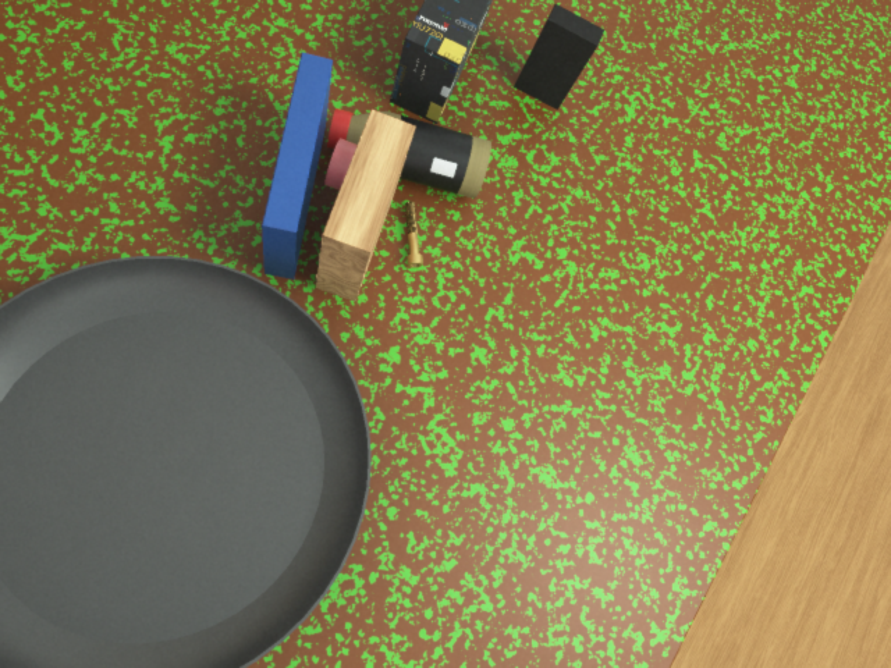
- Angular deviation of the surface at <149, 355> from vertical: 90 degrees
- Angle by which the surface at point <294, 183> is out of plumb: 90 degrees
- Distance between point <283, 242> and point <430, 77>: 185mm
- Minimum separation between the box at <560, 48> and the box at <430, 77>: 47mm
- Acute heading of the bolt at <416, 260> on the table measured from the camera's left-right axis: 84 degrees
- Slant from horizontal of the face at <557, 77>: 90 degrees
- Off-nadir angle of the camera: 22 degrees
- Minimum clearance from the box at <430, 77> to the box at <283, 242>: 60mm
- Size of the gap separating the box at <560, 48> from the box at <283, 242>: 173mm
